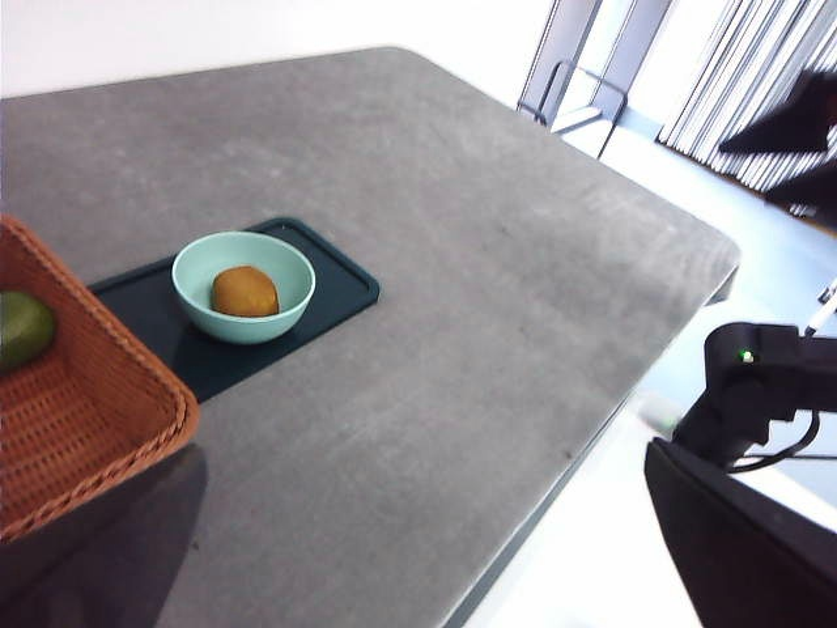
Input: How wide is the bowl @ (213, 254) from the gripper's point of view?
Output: 11.8 cm
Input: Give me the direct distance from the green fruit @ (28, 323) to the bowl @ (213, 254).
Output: 16.6 cm
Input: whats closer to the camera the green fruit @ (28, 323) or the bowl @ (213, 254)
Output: The green fruit
